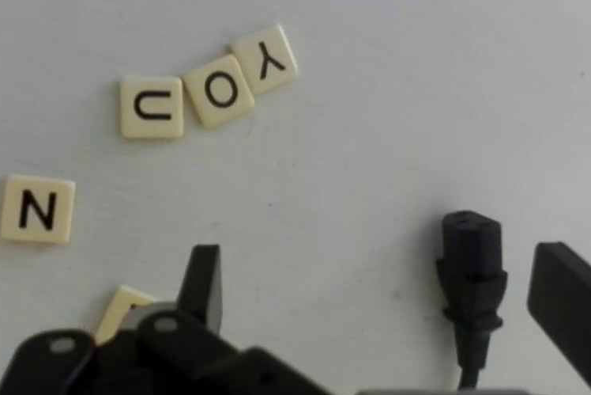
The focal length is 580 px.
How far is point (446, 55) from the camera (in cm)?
22.0
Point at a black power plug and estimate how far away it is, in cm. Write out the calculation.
Pixel: (468, 267)
Edges: (464, 210), (483, 368)
Size in the image = sqrt((483 - 464)^2 + (368 - 210)^2) = 159 px
Physical size ≈ 6.3 cm
Depth = focal length * physical size / size in the image = 580 * 6.3 / 159 = 23.0 cm
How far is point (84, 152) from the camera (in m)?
0.175
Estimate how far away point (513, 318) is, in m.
0.247
